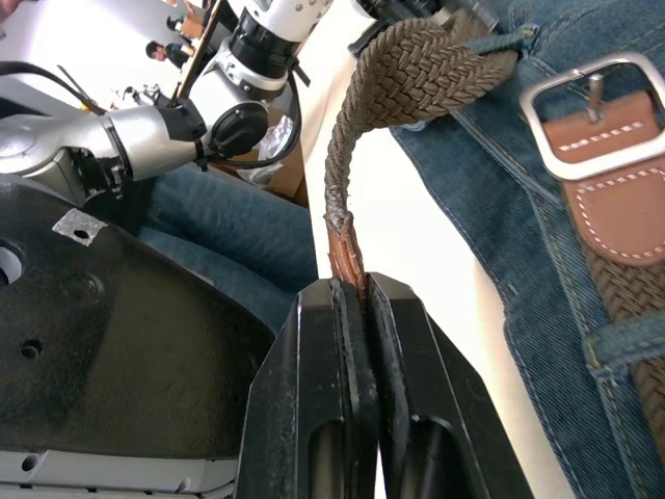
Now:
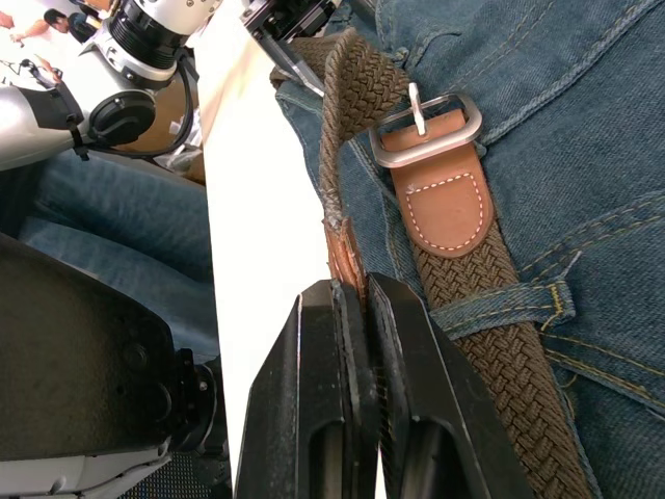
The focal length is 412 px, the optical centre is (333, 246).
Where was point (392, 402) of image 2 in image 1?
on the gripper
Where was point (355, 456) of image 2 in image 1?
on the gripper
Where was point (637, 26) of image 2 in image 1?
out of view
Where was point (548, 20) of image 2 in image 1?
out of view
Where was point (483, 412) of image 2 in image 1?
on the gripper
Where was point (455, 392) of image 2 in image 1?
on the gripper
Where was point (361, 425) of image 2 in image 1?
on the gripper
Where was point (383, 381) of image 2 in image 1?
on the gripper
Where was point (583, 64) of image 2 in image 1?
out of view
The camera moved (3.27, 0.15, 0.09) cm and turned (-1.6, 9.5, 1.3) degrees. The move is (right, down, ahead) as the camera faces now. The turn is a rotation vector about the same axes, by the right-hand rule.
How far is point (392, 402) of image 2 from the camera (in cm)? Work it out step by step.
In image 1: it moves with the camera, so can't triangulate
Estimated depth ≈ 6.3 cm
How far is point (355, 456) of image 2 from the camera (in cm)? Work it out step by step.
In image 1: it moves with the camera, so can't triangulate
Estimated depth ≈ 6.1 cm
